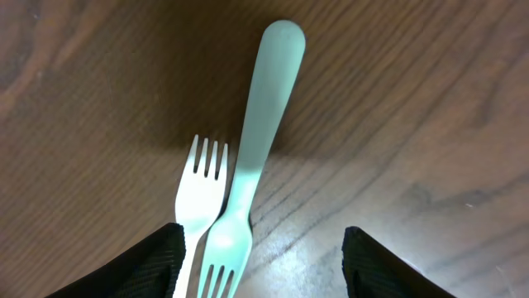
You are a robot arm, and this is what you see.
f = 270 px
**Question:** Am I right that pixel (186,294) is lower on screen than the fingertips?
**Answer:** Yes.

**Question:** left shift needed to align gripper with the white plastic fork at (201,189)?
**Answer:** yes

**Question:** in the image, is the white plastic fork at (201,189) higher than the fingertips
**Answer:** Yes.

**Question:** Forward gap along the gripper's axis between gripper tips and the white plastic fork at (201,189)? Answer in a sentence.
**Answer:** The along-axis distance from the fingertips to the white plastic fork at (201,189) works out to 5.7 cm.

